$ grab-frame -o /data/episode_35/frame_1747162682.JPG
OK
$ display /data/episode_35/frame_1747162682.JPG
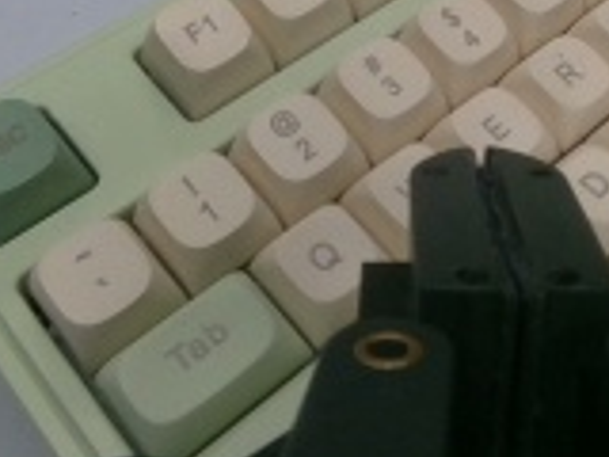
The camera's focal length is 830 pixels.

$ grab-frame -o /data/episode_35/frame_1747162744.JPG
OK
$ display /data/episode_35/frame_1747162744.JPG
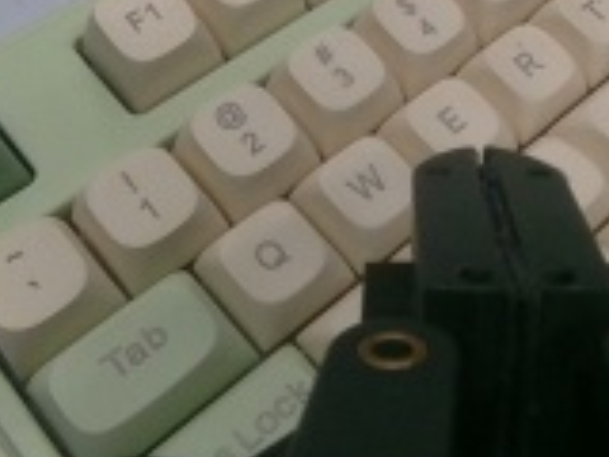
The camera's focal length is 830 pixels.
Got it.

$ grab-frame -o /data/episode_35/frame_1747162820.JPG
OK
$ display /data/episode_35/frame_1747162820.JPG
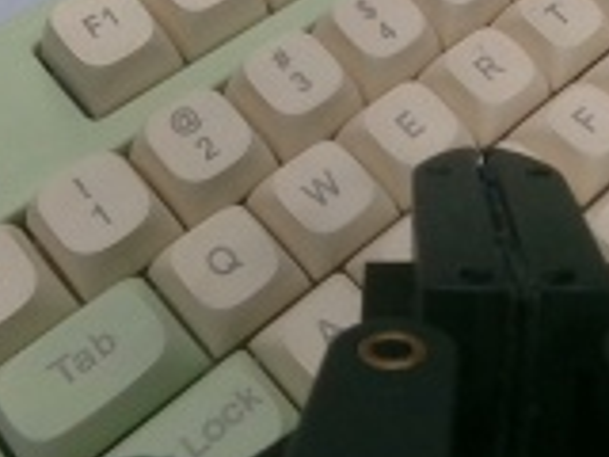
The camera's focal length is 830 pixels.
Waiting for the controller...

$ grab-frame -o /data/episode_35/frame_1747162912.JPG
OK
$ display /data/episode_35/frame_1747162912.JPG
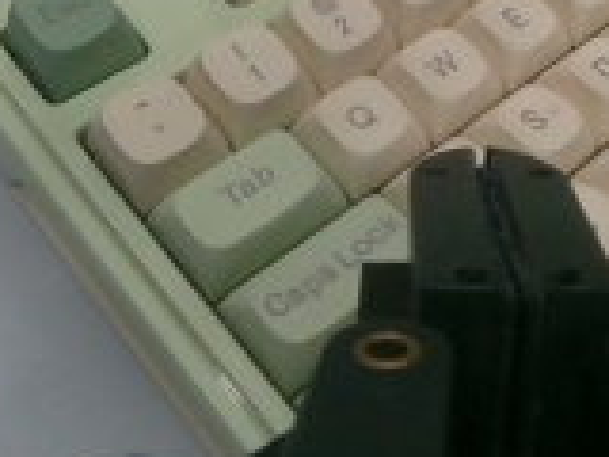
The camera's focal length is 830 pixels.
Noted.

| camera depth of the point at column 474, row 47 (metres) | 0.151 |
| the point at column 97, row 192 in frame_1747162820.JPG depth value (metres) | 0.127 |
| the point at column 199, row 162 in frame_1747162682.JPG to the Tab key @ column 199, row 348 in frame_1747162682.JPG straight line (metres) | 0.030 |
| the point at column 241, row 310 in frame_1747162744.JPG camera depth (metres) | 0.122 |
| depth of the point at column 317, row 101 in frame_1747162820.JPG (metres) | 0.135 |
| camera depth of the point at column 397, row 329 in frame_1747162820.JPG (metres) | 0.073 |
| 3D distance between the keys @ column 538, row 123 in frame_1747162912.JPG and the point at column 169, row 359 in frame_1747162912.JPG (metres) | 0.072 |
